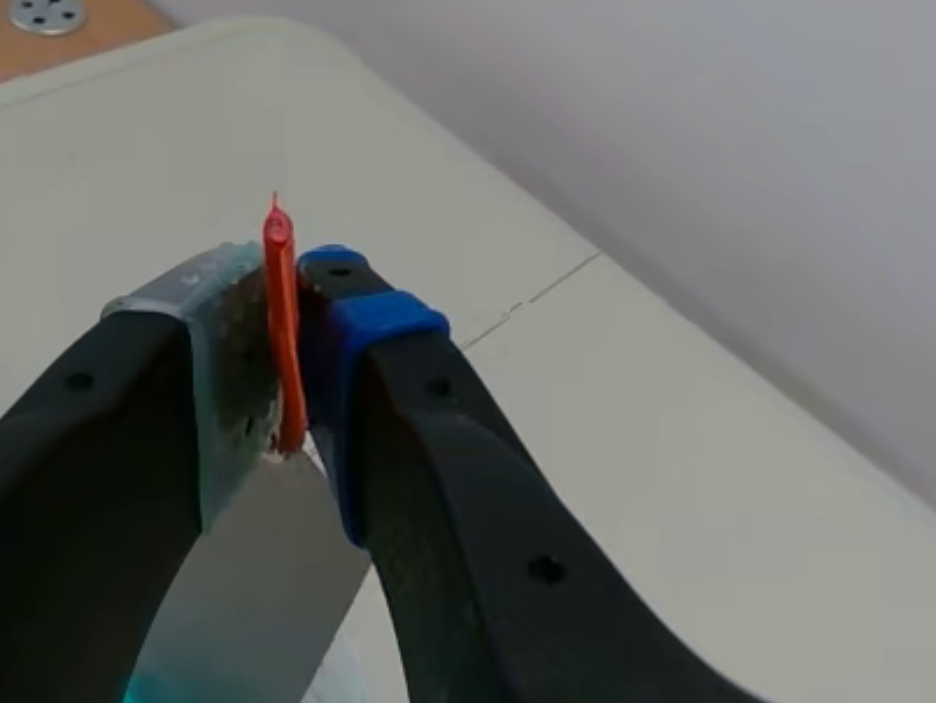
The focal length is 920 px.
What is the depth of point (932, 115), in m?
0.489
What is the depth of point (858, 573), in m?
0.394
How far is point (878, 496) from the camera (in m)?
0.425
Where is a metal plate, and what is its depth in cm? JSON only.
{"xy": [38, 15], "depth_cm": 89.2}
